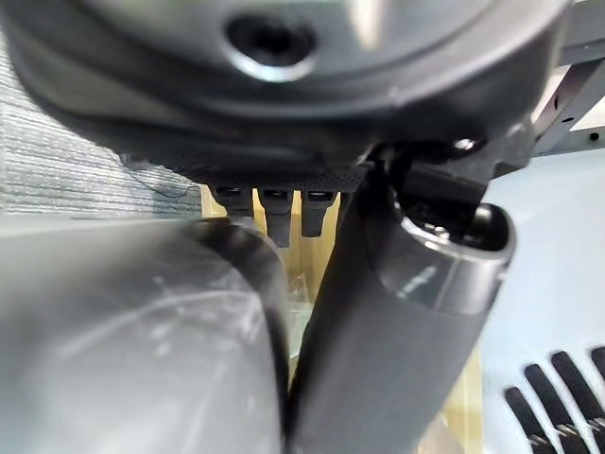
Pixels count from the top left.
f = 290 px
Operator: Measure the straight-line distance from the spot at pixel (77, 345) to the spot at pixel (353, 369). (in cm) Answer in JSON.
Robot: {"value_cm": 5.4}
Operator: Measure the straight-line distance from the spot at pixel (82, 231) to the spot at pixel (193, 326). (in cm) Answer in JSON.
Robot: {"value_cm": 3.2}
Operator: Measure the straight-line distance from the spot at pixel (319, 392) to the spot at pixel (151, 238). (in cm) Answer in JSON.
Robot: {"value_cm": 5.9}
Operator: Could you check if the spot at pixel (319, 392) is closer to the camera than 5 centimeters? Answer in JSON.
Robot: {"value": false}
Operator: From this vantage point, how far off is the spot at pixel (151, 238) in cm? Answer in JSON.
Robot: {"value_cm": 7.4}
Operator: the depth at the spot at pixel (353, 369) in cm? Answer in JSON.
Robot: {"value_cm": 6.7}
